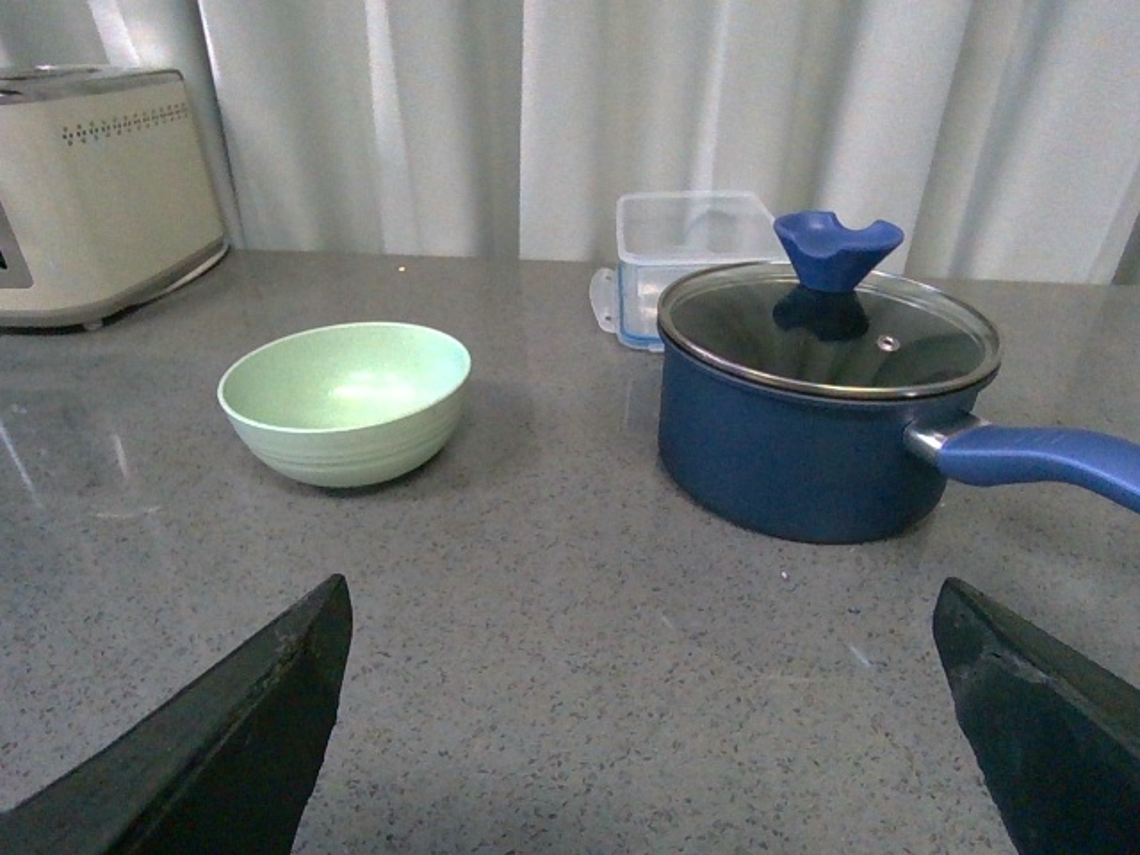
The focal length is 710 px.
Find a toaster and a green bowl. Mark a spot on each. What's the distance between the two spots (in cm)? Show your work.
Toaster: at (109, 203), depth ≈ 55.8 cm
Green bowl: at (350, 405), depth ≈ 43.2 cm
Offset in the image plane ≈ 28.5 cm
Depth offset = 55.8 - 43.2 = 12.6 cm
Straight-line distance = √(offset in the image plane² + depth offset²) = √(28.5² + 12.6²) = 31.2 cm
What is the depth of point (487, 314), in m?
0.606
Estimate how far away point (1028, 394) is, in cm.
48.3
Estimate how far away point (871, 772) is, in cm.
23.8
